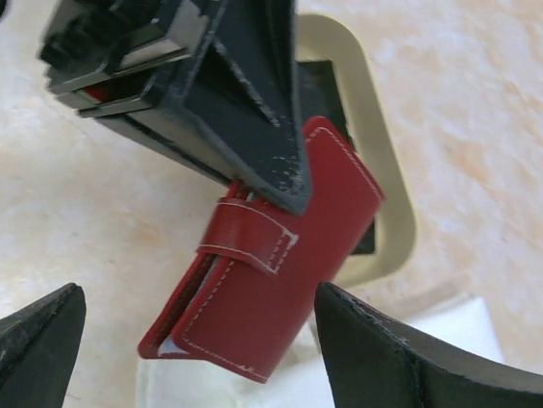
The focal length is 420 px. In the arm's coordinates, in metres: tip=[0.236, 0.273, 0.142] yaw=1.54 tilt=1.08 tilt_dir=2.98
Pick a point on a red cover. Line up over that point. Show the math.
Red cover: pixel (234, 315)
Where the gripper would land: (197, 291)
Error right in the picture ~ 0.016 m
Error up in the picture ~ -0.009 m
Picture right, in the arm's axes = (cos(yaw), sin(yaw)) = (cos(1.54), sin(1.54)) = (0.031, 1.000)
Picture up, in the arm's axes = (-sin(yaw), cos(yaw)) = (-1.000, 0.031)
Move = error right * picture right + error up * picture up = 0.016 * (0.031, 1.000) + (-0.009) * (-1.000, 0.031) = (0.009, 0.016) m
New position = tip + move = (0.236, 0.273) + (0.009, 0.016) = (0.245, 0.289) m
Length of the move = sqrt(0.009**2 + 0.016**2) = 0.018 m
Lined up before the move (within 0.02 m)? 0.018 < 0.02, so yes
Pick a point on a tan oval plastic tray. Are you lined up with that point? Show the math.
Tan oval plastic tray: pixel (328, 42)
Where the gripper would land: (197, 291)
Error right in the picture ~ 0.116 m
Error up in the picture ~ 0.188 m
Picture right, in the arm's axes = (cos(yaw), sin(yaw)) = (cos(1.54), sin(1.54)) = (0.031, 1.000)
Picture up, in the arm's axes = (-sin(yaw), cos(yaw)) = (-1.000, 0.031)
Move = error right * picture right + error up * picture up = 0.116 * (0.031, 1.000) + 0.188 * (-1.000, 0.031) = (-0.184, 0.122) m
New position = tip + move = (0.236, 0.273) + (-0.184, 0.122) = (0.052, 0.395) m
Length of the move = sqrt((-0.184)**2 + 0.122**2) = 0.221 m
Lined up (within 0.02 m)? 0.221 >= 0.02, so no
